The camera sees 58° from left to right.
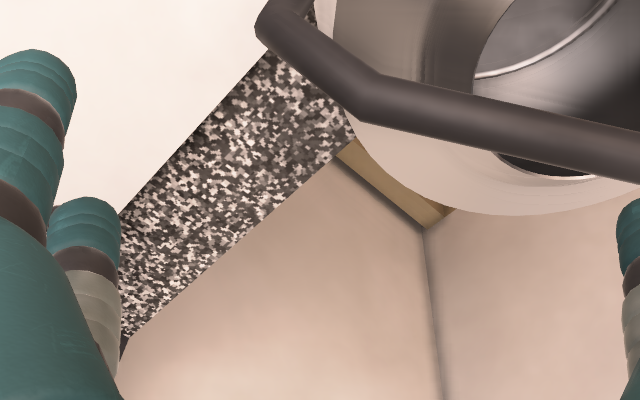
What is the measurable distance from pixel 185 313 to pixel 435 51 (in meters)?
0.680

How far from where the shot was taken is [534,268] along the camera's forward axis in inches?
46.37

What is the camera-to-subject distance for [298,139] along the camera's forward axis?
1.536 ft

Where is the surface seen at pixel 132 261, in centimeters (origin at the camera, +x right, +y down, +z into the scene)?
(-18.0, 5.9, 56.1)

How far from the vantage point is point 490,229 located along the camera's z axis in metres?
1.357

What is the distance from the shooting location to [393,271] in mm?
1332

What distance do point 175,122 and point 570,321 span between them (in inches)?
33.67

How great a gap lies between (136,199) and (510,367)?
0.825 meters

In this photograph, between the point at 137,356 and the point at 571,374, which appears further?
the point at 571,374

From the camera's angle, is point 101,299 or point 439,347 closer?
point 101,299

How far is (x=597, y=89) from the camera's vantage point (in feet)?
1.218

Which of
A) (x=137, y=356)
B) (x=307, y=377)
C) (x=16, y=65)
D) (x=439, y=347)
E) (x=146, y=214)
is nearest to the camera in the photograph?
(x=16, y=65)

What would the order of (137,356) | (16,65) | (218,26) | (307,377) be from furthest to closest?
(307,377)
(137,356)
(218,26)
(16,65)

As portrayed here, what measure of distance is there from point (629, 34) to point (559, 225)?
0.888 meters

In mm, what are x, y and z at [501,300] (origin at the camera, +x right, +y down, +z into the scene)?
(373, 206, 1196)

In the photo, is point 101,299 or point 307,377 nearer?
point 101,299

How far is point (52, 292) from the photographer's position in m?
0.063

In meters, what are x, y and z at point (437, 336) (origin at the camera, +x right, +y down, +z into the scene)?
(0.259, 0.300, 1.282)

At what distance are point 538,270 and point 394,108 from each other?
1088 millimetres

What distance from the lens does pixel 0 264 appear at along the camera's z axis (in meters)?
0.062

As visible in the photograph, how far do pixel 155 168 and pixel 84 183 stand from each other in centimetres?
6.6

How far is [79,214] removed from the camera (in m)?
0.133

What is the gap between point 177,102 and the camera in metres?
0.438
